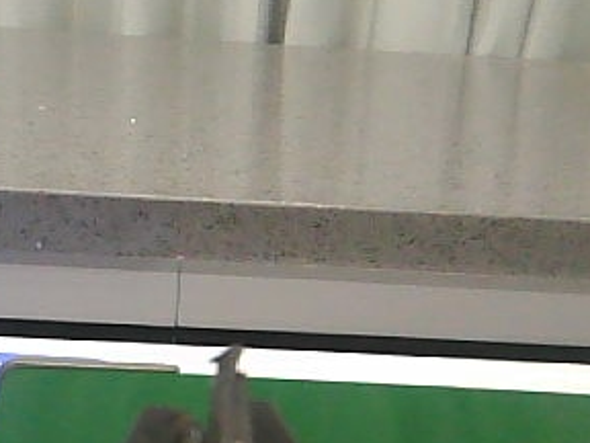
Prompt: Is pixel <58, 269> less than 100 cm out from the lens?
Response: Yes

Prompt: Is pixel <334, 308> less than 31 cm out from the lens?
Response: No

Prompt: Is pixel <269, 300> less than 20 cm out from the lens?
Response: No

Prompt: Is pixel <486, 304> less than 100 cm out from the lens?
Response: Yes

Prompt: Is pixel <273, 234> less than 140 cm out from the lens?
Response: Yes

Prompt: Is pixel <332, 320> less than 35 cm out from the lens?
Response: No

